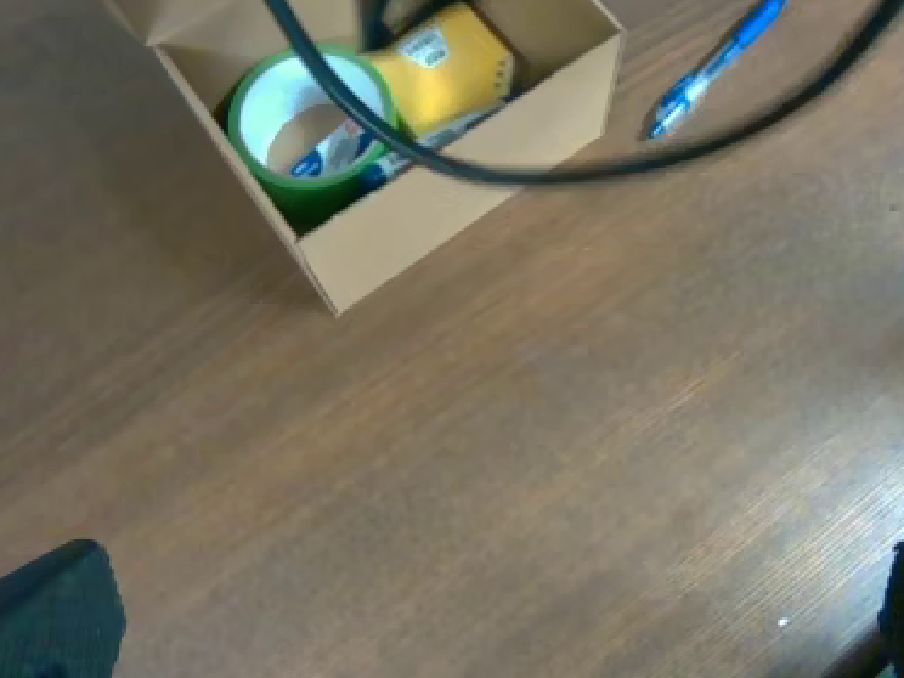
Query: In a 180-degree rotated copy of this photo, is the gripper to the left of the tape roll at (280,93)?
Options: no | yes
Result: yes
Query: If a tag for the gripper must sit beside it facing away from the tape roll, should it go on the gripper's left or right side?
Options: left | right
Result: right
